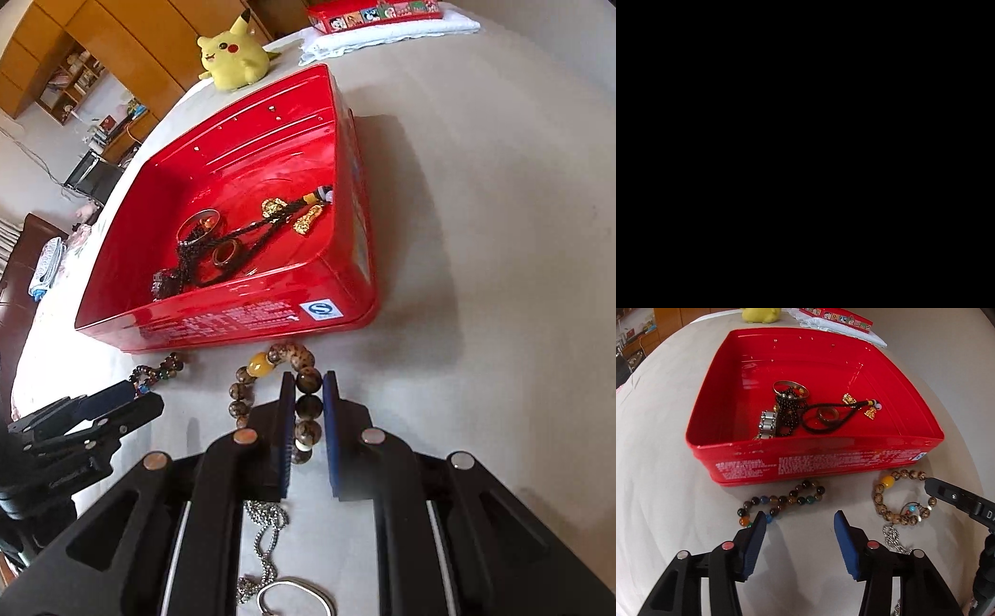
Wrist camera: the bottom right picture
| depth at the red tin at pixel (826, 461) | 0.125 metres. |
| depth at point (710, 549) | 0.106 metres. |
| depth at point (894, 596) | 0.108 metres. |
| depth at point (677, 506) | 0.115 metres. |
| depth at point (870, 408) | 0.219 metres. |
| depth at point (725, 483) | 0.128 metres. |
